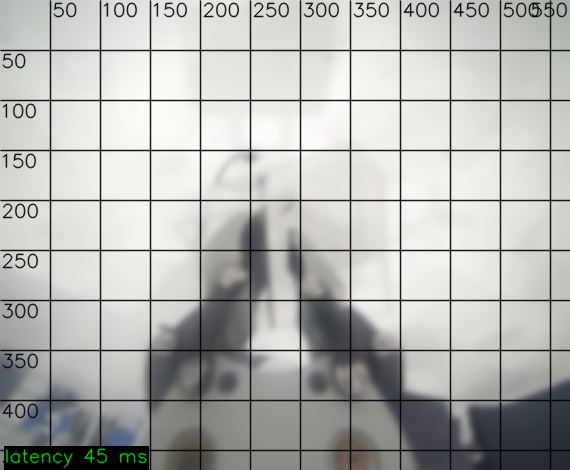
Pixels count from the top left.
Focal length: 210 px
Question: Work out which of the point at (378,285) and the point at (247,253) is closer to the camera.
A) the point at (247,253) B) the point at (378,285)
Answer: A

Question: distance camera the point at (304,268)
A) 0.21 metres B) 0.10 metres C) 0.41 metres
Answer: B

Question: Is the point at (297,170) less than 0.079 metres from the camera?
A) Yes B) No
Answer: B

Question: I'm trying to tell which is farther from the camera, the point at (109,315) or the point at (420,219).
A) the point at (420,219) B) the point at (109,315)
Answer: B

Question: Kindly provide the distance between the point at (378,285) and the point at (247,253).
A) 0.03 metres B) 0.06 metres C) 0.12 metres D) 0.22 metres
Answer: C

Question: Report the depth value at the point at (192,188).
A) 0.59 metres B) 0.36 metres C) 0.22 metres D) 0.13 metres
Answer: D

